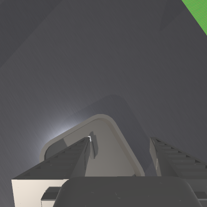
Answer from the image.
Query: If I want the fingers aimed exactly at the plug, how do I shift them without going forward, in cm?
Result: 4.5 to the left, then 8.2 down
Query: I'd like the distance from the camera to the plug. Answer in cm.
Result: 33.1
